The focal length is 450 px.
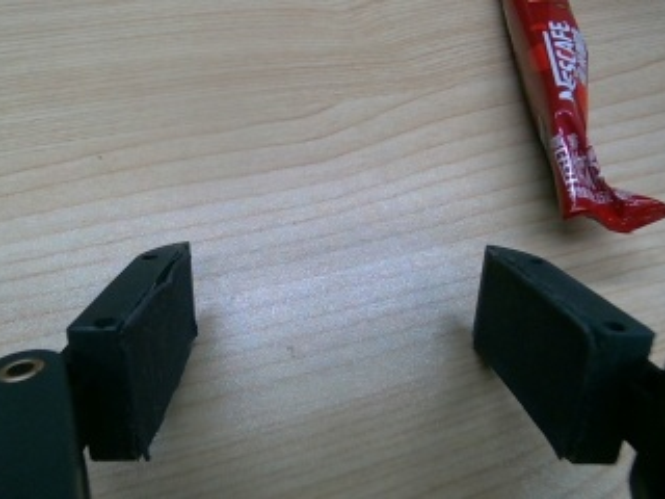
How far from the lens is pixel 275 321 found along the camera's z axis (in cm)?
10.7

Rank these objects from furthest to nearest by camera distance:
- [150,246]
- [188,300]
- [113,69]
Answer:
[113,69] > [150,246] > [188,300]

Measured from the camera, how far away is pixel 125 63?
14.6 cm

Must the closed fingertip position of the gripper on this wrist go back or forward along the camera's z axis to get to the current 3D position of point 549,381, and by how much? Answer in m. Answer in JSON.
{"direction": "back", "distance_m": 0.039}

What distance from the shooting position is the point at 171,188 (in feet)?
0.404

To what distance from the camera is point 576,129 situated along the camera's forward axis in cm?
12.2

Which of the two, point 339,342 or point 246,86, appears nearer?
point 339,342

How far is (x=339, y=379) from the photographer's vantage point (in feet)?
0.335

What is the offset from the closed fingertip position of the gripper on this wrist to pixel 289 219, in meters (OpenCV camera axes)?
(-0.012, -0.015, 0.009)

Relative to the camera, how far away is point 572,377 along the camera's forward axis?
69mm

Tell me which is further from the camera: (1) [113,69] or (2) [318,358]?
(1) [113,69]

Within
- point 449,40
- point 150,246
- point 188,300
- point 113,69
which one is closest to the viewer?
point 188,300

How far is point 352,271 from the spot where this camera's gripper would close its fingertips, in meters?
0.006

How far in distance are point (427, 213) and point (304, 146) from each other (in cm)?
4.1

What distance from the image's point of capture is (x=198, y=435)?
0.093 metres

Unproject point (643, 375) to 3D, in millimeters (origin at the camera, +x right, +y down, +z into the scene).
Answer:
(43, 18, 67)

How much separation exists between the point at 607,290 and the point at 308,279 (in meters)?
0.076

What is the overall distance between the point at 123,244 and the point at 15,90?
7.4cm

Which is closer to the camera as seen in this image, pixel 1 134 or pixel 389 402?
pixel 389 402

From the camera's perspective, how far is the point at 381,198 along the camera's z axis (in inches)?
5.04

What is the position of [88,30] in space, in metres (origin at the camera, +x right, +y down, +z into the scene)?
(-0.088, -0.079, 0.153)

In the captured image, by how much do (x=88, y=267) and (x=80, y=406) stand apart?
0.184ft

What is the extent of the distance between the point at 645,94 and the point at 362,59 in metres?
0.094

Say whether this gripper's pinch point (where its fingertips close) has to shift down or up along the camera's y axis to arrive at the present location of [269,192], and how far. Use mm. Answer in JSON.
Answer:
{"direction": "up", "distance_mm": 23}

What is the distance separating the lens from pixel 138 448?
0.214 feet

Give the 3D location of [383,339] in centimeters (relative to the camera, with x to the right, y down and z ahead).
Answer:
(1.2, 2.1, 10.8)

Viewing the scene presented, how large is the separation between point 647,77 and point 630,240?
0.071m
